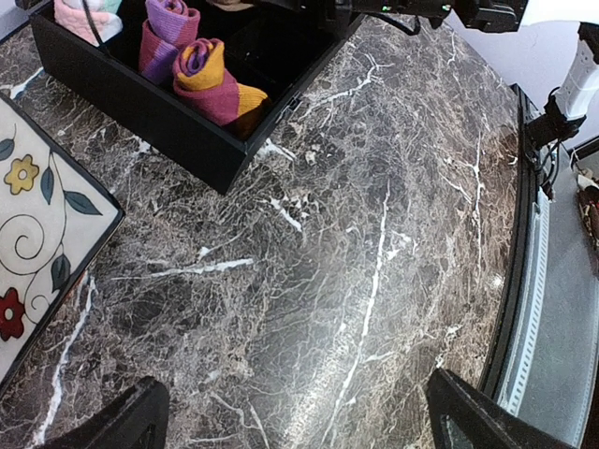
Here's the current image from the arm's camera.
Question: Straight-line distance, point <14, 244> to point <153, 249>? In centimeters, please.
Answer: 11.8 cm

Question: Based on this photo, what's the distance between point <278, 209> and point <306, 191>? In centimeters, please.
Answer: 3.6 cm

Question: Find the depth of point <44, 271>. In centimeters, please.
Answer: 18.8 cm

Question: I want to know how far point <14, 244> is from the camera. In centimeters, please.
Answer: 18.4 cm

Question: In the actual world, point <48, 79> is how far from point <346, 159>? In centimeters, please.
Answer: 32.9 cm

